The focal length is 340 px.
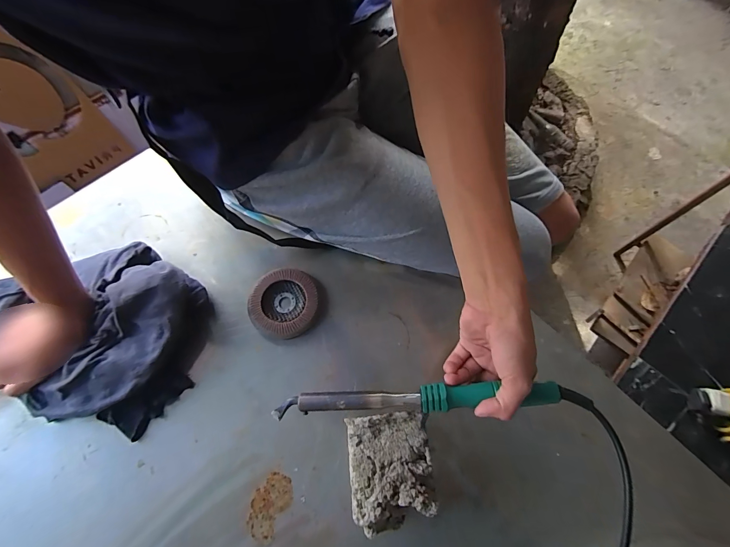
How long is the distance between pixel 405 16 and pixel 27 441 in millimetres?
598

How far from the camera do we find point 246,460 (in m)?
0.389

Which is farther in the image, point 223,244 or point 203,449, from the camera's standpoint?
point 223,244

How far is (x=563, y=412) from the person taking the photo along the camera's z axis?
40.6 cm

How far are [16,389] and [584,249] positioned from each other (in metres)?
1.583

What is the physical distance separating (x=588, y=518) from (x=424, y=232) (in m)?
0.347

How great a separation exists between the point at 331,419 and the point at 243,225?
26.0cm

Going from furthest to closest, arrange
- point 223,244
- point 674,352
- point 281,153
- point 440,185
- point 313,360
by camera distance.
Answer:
1. point 674,352
2. point 223,244
3. point 313,360
4. point 281,153
5. point 440,185

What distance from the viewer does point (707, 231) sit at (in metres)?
1.375

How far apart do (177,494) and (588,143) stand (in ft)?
5.521

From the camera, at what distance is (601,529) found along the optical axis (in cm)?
35.4

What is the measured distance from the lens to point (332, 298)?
1.485 feet

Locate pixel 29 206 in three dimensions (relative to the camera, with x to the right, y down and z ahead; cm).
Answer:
(-31.4, -6.3, 32.2)

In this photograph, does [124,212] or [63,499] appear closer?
[63,499]

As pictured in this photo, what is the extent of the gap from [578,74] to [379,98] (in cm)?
219.3

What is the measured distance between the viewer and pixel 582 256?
1334 millimetres

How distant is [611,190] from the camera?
1451 millimetres

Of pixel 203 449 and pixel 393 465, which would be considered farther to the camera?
pixel 203 449

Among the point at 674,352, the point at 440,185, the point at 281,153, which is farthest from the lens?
the point at 674,352

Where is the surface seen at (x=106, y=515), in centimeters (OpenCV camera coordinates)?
(-28.1, 26.3, 37.5)

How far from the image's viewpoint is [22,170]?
0.309 metres

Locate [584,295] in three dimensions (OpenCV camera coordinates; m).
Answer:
(0.811, 0.083, 1.278)

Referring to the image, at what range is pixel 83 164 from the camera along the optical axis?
109.8cm
